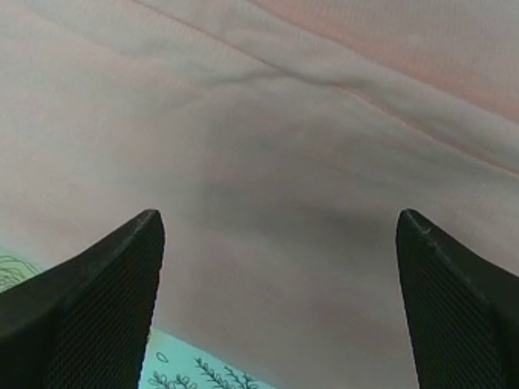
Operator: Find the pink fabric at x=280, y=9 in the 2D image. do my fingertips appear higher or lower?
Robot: Lower.
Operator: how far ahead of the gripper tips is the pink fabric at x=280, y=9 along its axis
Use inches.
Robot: 2.0 inches.
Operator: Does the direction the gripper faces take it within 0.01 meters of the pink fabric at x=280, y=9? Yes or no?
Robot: no
